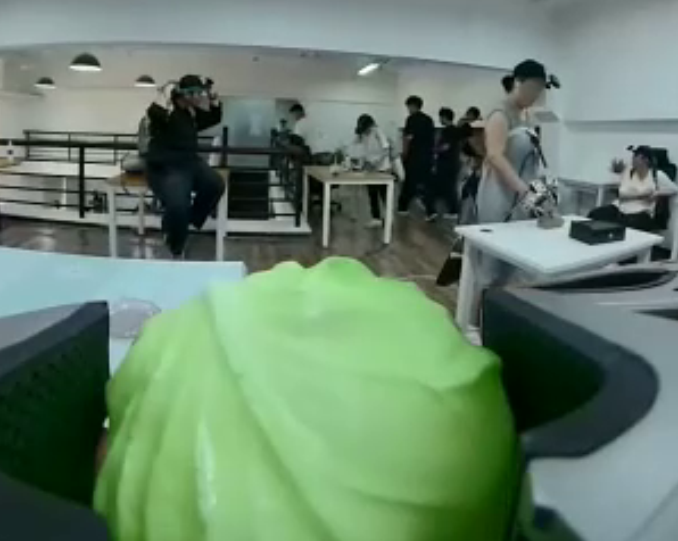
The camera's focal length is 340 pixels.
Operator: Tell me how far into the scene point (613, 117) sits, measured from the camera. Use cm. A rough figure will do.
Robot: 336 cm
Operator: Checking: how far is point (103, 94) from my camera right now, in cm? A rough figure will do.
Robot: 409 cm
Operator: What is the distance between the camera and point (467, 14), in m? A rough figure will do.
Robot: 3.17 m
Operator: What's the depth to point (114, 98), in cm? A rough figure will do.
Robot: 418 cm
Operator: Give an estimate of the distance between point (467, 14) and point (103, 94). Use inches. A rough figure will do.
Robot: 213 in
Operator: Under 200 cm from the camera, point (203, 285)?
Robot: yes
